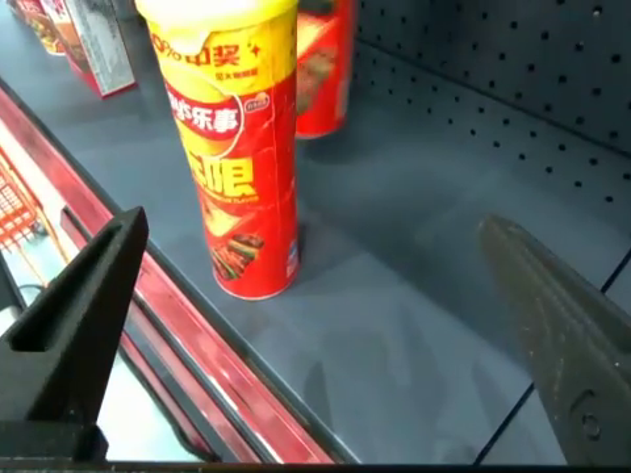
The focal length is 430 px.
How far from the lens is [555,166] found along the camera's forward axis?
400mm

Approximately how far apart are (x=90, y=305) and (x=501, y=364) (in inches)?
10.97

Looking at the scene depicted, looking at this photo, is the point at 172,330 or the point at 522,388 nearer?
the point at 522,388

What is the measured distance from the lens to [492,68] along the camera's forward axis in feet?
1.26

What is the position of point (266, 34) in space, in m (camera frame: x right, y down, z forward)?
(-0.020, -0.080, 0.169)

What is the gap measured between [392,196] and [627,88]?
0.18 meters

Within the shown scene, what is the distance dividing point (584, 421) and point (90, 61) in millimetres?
507

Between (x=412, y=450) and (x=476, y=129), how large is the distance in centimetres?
30.0

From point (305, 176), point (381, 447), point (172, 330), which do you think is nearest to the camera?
point (381, 447)

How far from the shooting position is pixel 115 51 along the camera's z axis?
1.483 feet

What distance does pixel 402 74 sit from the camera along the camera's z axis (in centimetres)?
44.2

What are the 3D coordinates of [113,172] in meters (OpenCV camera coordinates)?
(-0.194, -0.061, 0.400)

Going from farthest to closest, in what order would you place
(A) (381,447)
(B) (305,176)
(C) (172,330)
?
(B) (305,176), (C) (172,330), (A) (381,447)

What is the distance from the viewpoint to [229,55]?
6.66 inches

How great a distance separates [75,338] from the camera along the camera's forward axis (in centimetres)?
7.6

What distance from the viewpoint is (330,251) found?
0.35 metres

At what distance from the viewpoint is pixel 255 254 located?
0.27 meters

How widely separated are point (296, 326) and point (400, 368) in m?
0.07

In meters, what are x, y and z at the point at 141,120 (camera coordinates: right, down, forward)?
(-0.189, -0.126, 0.452)

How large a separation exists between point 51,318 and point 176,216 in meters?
0.30

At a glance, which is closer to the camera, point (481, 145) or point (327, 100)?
point (327, 100)

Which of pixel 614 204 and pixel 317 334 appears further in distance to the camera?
pixel 614 204

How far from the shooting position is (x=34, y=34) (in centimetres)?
56.8
